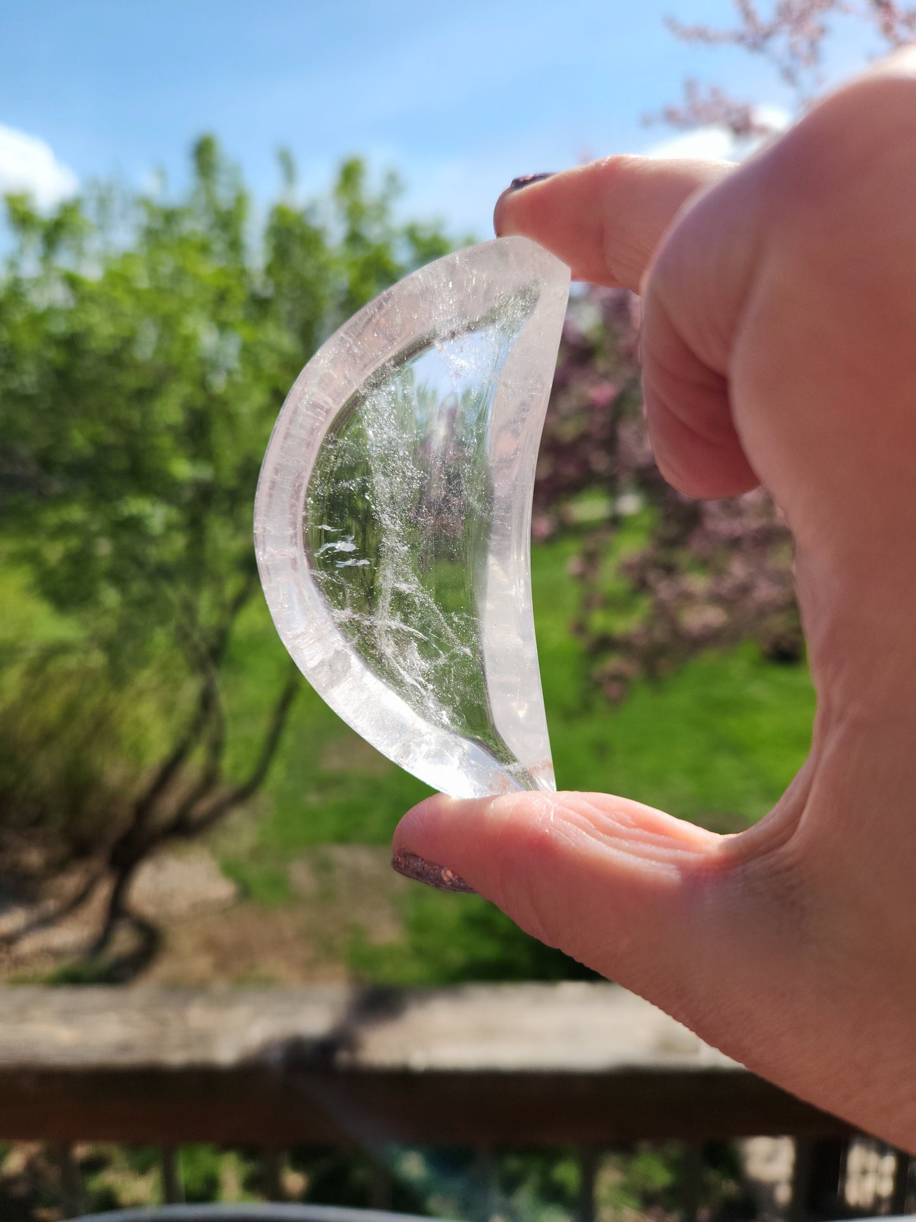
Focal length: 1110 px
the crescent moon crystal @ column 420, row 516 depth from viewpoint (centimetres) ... 15.2
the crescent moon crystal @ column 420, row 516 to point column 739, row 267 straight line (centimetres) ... 6.0
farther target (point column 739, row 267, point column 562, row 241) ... point column 562, row 241
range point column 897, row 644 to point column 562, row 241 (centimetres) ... 7.8
